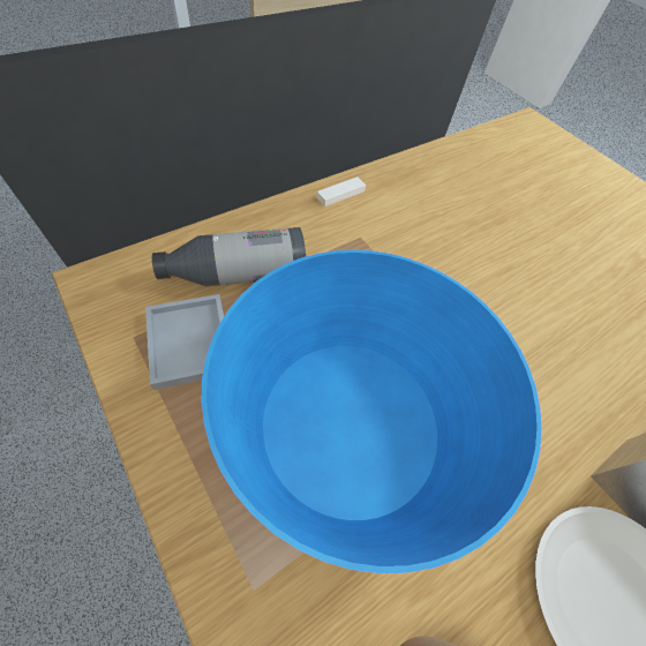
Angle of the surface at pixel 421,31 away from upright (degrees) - 0°
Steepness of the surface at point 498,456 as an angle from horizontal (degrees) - 76°
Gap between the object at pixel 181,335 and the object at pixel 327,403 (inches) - 1.3 in
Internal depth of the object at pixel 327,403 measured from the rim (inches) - 4.5 in
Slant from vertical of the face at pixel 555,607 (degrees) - 62°
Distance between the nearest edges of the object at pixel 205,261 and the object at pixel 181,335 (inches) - 0.5 in
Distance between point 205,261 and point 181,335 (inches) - 3.3 in
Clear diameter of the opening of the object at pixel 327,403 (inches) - 9.5 in
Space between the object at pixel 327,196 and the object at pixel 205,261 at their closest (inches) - 3.9 in
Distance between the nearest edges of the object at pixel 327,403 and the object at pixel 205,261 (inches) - 2.8 in
